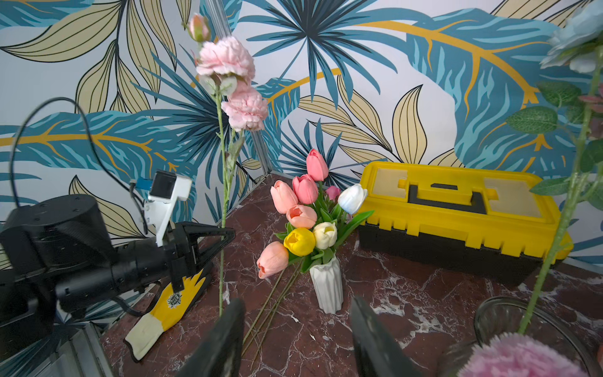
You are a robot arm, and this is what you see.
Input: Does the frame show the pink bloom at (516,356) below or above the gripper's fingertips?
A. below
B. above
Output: A
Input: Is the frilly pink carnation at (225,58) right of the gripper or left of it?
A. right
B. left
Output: B
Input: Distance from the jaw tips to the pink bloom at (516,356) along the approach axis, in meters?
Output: 0.010 m
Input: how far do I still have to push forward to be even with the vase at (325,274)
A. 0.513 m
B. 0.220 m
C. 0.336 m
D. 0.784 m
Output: B
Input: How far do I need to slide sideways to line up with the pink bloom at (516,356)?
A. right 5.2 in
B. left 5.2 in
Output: A
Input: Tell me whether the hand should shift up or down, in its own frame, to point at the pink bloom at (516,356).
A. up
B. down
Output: B
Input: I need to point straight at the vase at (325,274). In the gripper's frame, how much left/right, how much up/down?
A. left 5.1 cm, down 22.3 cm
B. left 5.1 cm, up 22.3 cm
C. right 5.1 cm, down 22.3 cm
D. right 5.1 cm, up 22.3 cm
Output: C
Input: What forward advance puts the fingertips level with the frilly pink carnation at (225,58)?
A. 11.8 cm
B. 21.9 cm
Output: B
